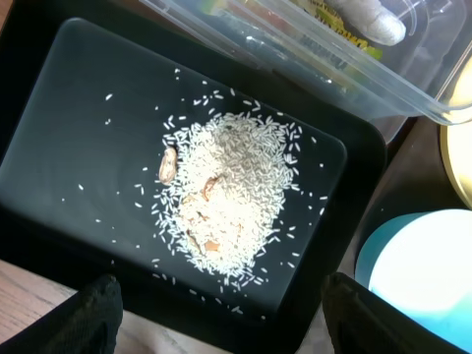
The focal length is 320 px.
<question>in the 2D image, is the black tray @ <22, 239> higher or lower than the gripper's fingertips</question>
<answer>The black tray @ <22, 239> is higher in the 2D image.</answer>
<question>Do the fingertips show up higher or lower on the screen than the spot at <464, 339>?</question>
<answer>In the shot, the fingertips appear higher than the spot at <464, 339>.</answer>
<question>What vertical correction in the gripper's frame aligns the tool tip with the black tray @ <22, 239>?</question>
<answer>The gripper should go 7.7 cm down.</answer>
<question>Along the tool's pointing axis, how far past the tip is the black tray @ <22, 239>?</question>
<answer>Estimated 12.6 cm.</answer>
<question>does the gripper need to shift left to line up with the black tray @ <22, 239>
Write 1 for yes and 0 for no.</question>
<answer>1</answer>
